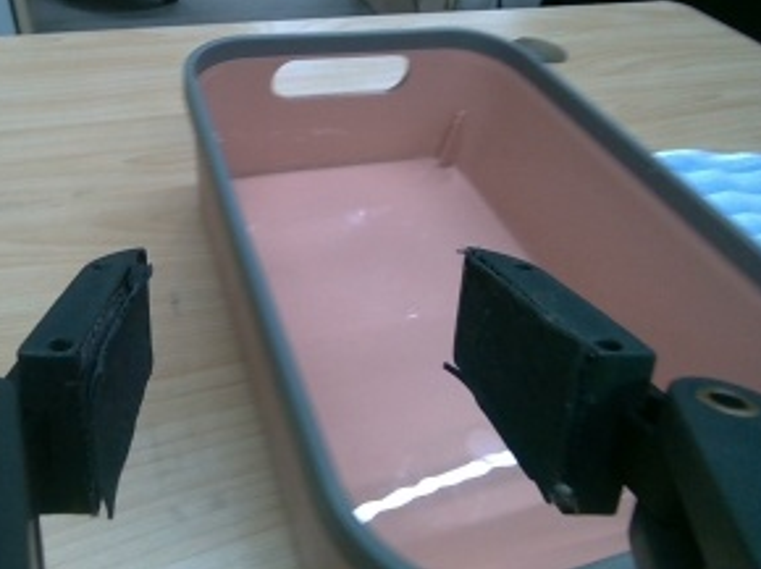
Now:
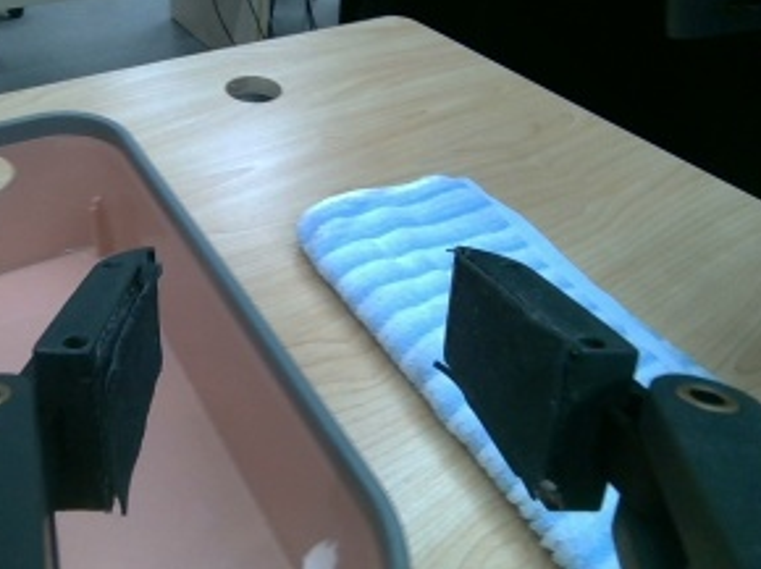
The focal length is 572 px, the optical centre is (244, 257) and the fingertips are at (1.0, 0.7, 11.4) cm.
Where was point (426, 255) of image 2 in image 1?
[759, 219]
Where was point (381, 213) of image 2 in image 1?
[710, 174]
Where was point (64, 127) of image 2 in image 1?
[464, 42]
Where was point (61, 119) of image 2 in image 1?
[466, 35]
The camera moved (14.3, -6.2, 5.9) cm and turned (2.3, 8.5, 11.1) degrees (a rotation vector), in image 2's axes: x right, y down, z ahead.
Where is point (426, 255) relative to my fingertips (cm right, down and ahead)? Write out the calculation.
In image 1: (759, 219)
Lens distortion: small
With the camera's turn undone = (759, 219) rotated by (-2.3, -8.5, -11.1) degrees = (609, 165)
Disparity in x = 609 - 426 = 183 px
Pixels from centre = 609 - 244 = 365 px
Depth = (focal length * move right - pixels from centre * move ahead) / disparity = (572 * 14.3 - 365 * 5.9) / 183 = (8179.6 - 2153.5) / 183 = 6026.1 / 183 = 32.9 cm
Right of the camera = (x - centre x) * depth / focal length = (426 - 244) * 32.9 / 572 = 10.5 cm
Down from the camera = (y - centre y) * depth / focal length = (255 - 257) * 32.9 / 572 = -0.1 cm
Offset = (right, down, depth) - fingertips = (10.5, -0.1, 32.9) - (1.0, 0.7, 11.4) = (9.5, -0.8, 21.5) cm
Between the fingers? no
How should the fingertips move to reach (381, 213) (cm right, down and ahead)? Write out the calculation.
In image 1: (710, 174)
Lens distortion: small
With the camera's turn undone = (710, 174) rotated by (-2.3, -8.5, -11.1) degrees = (562, 133)
Disparity in x = 562 - 381 = 181 px
Pixels from centre = 562 - 244 = 318 px
Depth = (focal length * move right - pixels from centre * move ahead) / disparity = (572 * 14.3 - 318 * 5.9) / 181 = (8179.6 - 1876.2) / 181 = 6303.4 / 181 = 34.8 cm
Right of the camera = (x - centre x) * depth / focal length = (381 - 244) * 34.8 / 572 = 8.3 cm
Down from the camera = (y - centre y) * depth / focal length = (213 - 257) * 34.8 / 572 = -2.7 cm
Offset = (right, down, depth) - fingertips = (8.3, -2.7, 34.8) - (1.0, 0.7, 11.4) = (7.3, -3.4, 23.4) cm
Between the fingers? no
